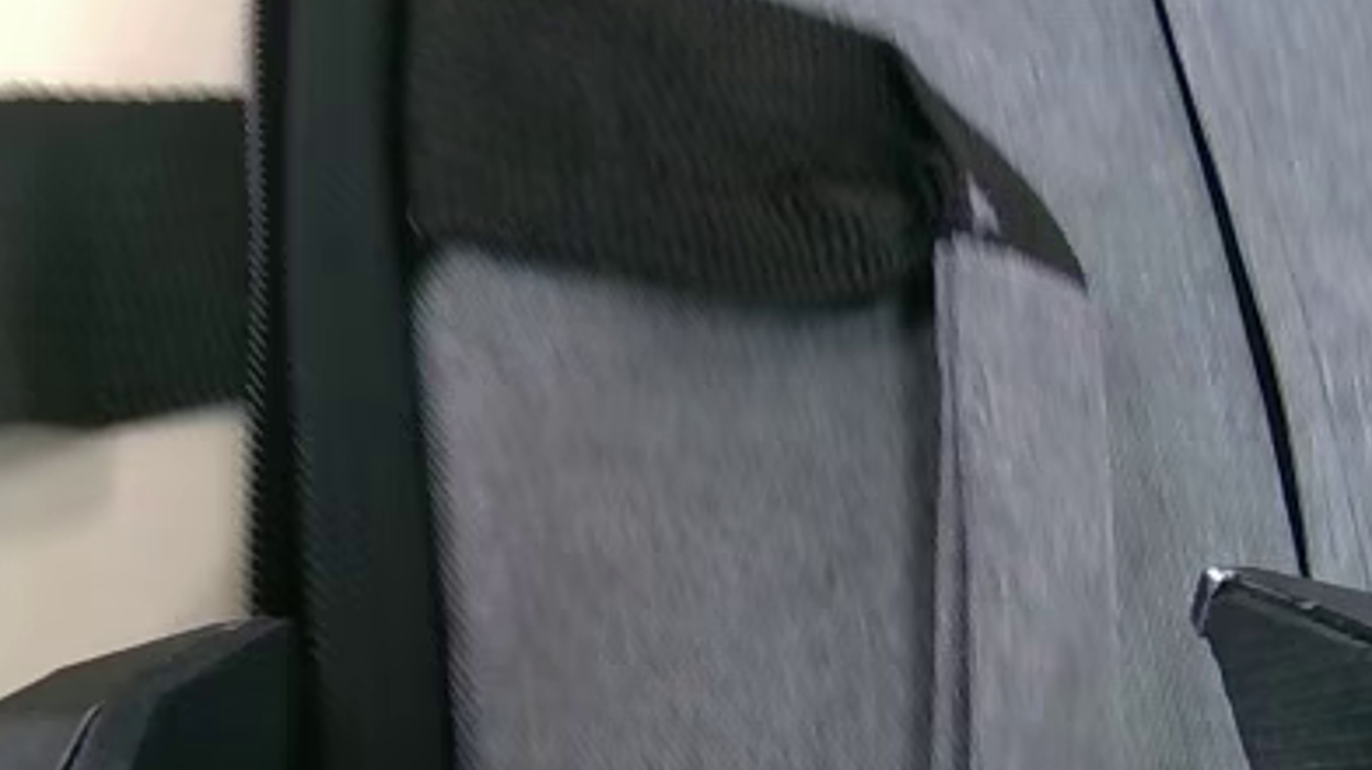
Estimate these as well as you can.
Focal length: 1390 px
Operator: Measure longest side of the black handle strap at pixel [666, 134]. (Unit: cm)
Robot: It measures roughly 6.3 centimeters.
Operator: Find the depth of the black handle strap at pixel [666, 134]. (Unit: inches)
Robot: Its depth is about 4.9 inches.
